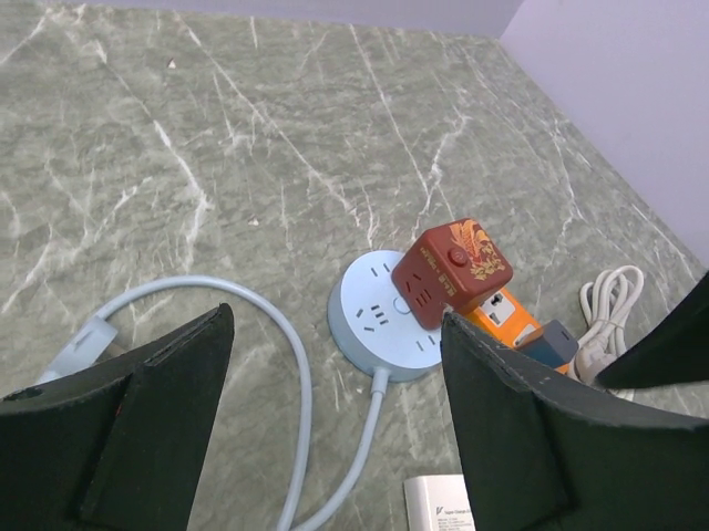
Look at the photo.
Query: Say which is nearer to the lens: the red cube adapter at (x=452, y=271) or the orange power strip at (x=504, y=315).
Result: the red cube adapter
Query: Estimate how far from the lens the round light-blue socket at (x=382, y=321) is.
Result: ~31.5 cm
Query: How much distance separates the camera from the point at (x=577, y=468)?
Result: ~6.0 cm
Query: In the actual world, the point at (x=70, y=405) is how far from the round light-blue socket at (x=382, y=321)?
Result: ~25.7 cm
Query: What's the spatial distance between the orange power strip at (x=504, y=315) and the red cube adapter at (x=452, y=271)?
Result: ~10.5 cm
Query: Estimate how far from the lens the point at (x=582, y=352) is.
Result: ~38.6 cm
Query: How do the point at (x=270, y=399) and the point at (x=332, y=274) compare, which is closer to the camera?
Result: the point at (x=270, y=399)
